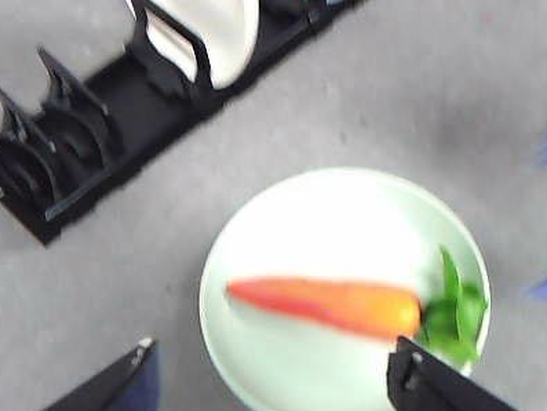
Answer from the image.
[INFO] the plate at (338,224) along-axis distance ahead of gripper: 351 mm
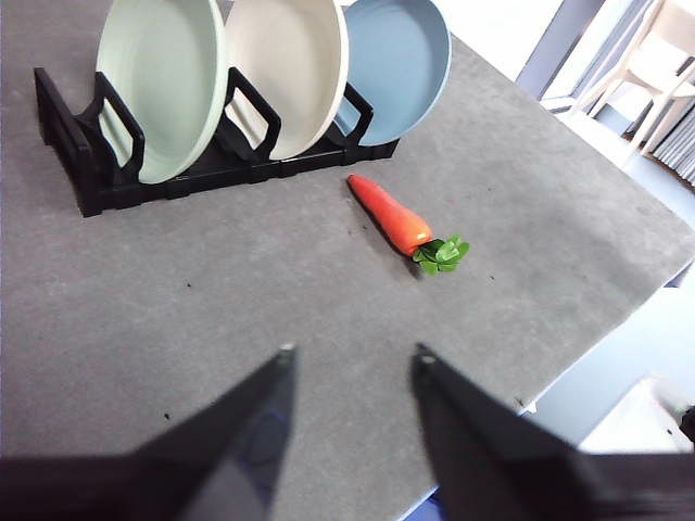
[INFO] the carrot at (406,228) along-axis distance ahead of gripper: 413 mm
